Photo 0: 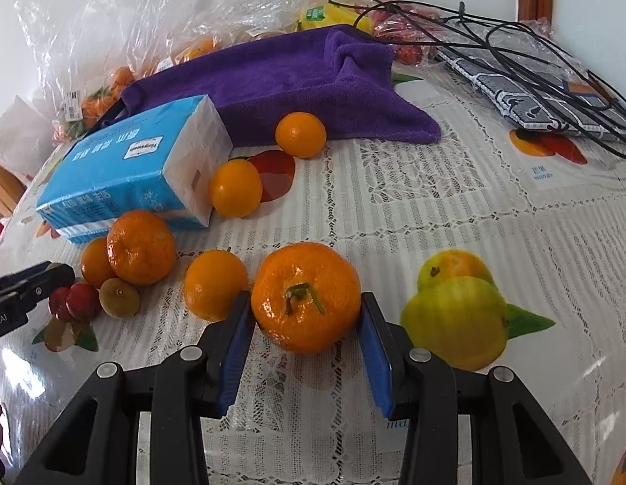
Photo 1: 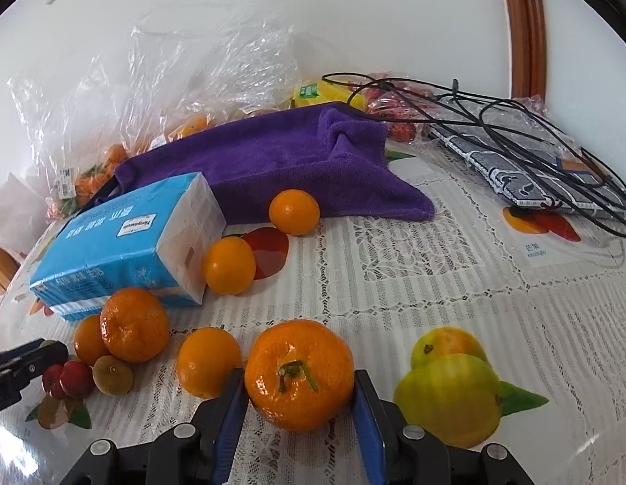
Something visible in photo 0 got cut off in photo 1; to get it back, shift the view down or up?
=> down
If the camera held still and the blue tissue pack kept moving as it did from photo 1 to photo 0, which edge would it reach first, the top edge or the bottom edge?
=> the top edge
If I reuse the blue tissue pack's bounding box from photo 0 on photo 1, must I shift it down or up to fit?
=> down
